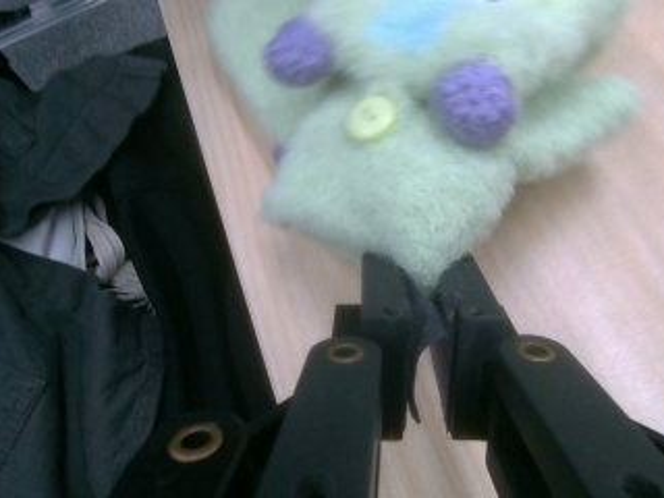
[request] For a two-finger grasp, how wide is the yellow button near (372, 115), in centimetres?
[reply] 1.0
